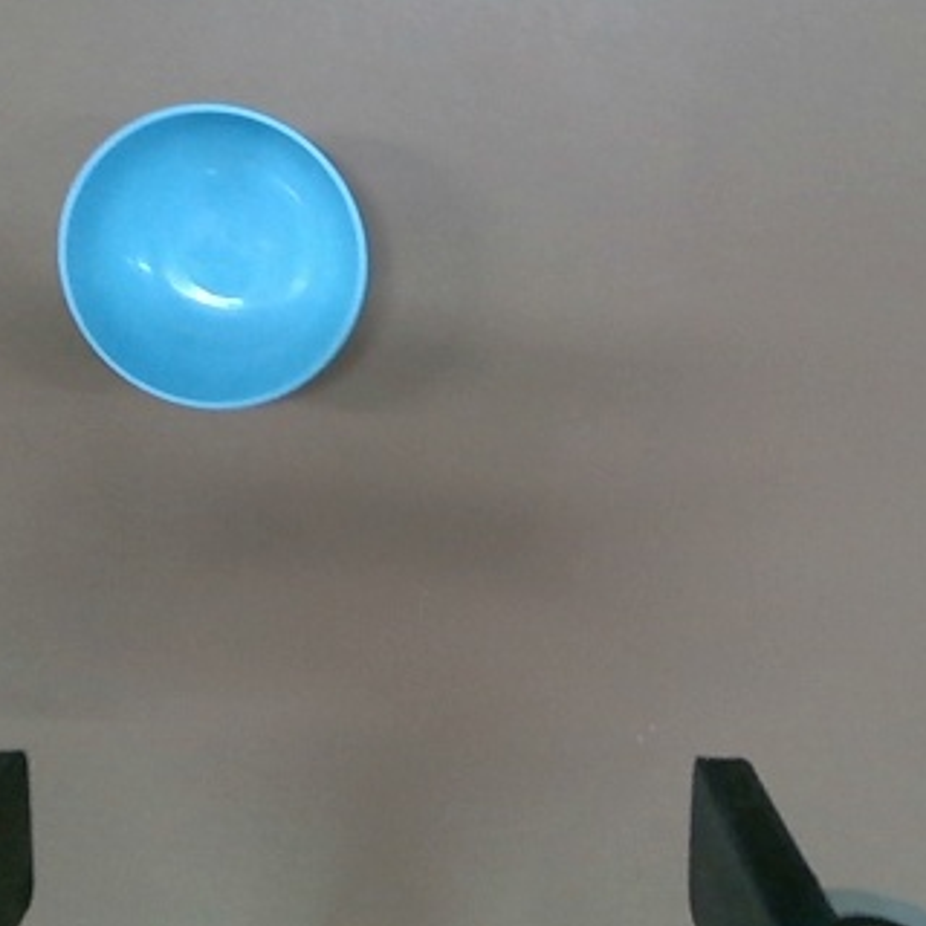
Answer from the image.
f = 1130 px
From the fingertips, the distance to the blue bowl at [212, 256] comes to 40cm.
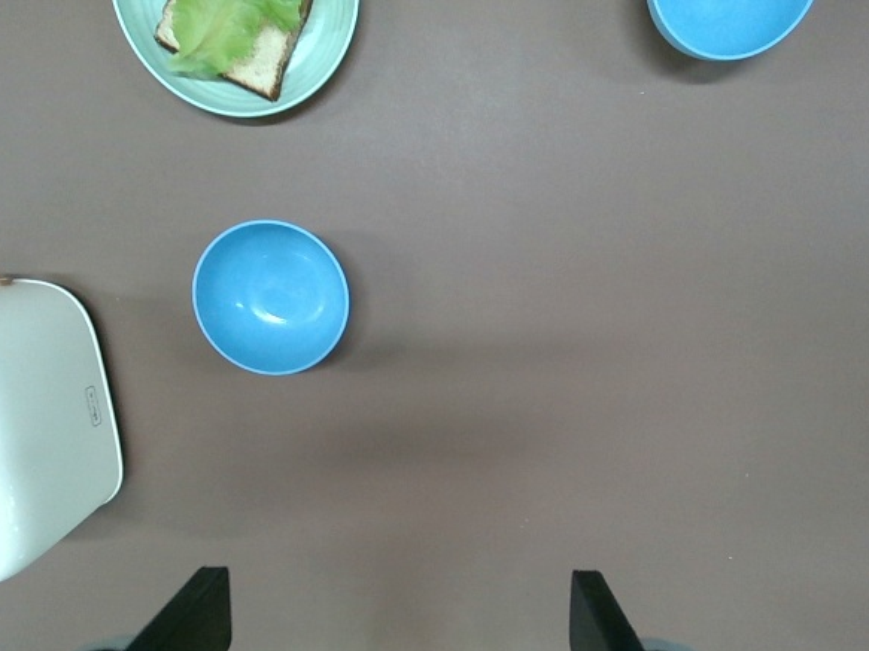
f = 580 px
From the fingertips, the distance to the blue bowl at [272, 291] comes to 42cm.
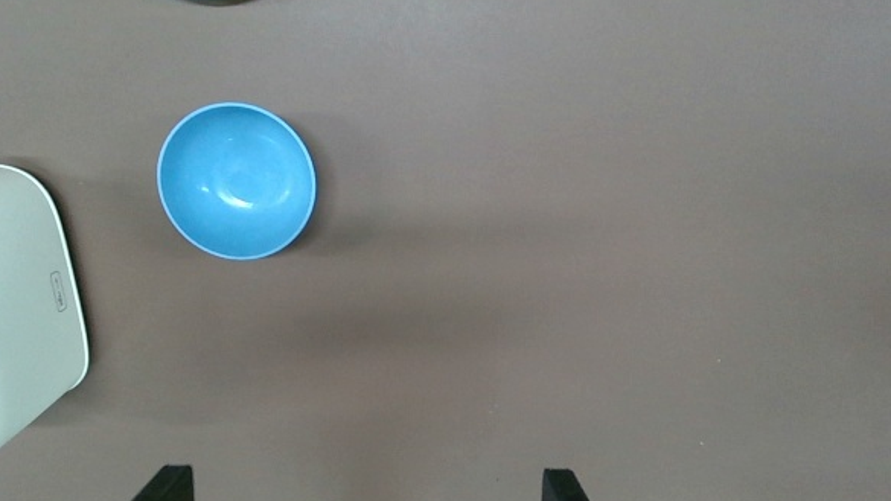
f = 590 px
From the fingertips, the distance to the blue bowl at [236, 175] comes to 43cm.
